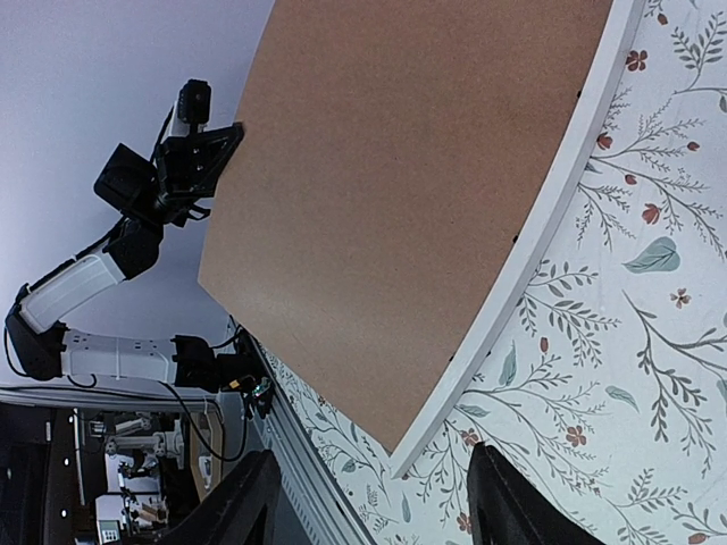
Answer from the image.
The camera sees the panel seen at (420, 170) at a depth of 11 in.
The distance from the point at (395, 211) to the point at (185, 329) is 27 in.
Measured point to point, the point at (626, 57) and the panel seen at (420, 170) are 7 in apart.
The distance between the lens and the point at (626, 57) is 7 in.
